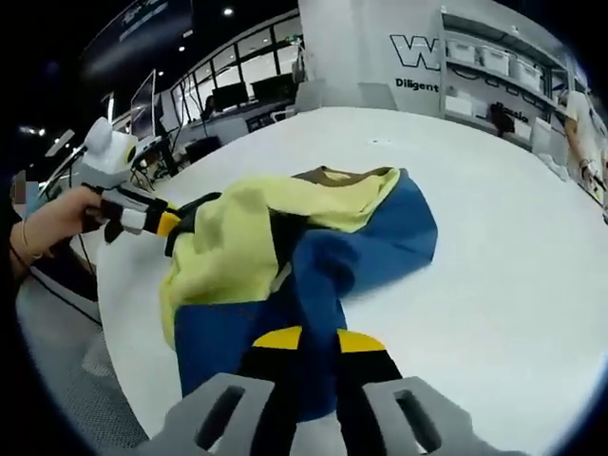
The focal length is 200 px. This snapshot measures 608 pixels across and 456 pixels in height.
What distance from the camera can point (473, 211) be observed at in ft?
0.66

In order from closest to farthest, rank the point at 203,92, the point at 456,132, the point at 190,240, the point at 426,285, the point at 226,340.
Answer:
the point at 226,340 → the point at 426,285 → the point at 190,240 → the point at 456,132 → the point at 203,92

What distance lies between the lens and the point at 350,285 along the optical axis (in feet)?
0.46

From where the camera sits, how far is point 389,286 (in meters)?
0.15

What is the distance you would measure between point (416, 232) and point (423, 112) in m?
2.51

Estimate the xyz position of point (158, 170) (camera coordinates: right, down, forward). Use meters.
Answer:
(-3.290, -1.404, 3.100)

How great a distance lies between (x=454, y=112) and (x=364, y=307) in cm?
203.5

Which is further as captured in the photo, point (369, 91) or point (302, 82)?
point (302, 82)

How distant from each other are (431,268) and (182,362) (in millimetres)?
213

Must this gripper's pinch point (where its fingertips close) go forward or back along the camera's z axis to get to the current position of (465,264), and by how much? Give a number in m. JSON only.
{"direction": "forward", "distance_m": 0.022}

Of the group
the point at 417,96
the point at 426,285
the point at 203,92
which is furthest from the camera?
the point at 203,92

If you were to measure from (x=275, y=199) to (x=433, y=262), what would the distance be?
0.477 ft

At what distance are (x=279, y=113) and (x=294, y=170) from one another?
2074 mm

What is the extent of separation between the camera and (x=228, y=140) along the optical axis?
1.98 metres

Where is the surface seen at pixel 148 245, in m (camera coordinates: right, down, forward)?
(-0.262, 0.013, 0.237)

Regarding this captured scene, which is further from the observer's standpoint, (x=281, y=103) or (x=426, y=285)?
(x=281, y=103)

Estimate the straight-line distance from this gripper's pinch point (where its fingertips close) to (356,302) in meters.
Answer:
0.03

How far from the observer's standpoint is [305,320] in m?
0.11

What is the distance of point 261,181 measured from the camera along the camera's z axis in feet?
0.39

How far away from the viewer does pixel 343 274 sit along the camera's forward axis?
0.450 feet

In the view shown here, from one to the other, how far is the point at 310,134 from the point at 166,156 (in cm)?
58.7

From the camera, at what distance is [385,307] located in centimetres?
13.6

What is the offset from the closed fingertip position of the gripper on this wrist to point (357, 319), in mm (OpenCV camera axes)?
(20, 4, 5)

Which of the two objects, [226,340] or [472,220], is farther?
[472,220]

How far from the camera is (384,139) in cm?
41.8

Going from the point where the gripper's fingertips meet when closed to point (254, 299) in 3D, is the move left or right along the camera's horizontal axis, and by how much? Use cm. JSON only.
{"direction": "left", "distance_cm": 5.2}

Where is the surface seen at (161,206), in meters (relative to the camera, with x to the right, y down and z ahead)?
(-0.196, -0.039, 0.199)
